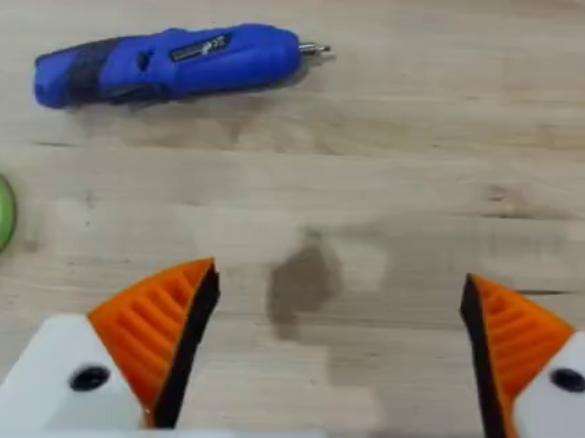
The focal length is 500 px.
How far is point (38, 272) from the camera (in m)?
0.405
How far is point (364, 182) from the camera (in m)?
0.404
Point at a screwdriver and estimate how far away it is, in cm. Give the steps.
Pixel: (171, 63)
Edges: (33, 78), (326, 50)
Apparent size = √((326 − 33)² + (78 − 50)²) = 294 px
Physical size ≈ 22.9 cm
Distance = focal length × physical size ÷ apparent size = 500 × 22.9 ÷ 294 = 38.9 cm
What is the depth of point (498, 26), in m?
0.411
